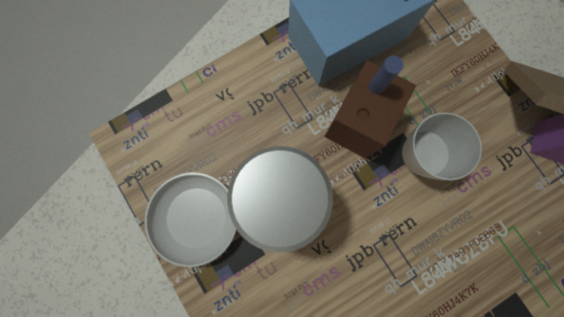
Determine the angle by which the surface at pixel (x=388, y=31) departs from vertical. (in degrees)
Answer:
0°
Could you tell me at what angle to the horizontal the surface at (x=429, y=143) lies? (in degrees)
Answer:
0°
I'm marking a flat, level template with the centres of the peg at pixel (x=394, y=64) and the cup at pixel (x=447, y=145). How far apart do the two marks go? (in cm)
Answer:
8.4 cm
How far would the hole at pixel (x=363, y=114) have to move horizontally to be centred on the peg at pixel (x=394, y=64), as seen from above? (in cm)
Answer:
2.8 cm
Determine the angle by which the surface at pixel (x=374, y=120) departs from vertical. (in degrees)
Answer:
90°
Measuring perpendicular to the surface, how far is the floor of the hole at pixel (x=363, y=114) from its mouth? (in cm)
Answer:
0.4 cm
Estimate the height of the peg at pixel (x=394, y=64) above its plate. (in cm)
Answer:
4.2 cm
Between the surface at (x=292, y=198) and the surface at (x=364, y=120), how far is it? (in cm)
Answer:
10.5 cm
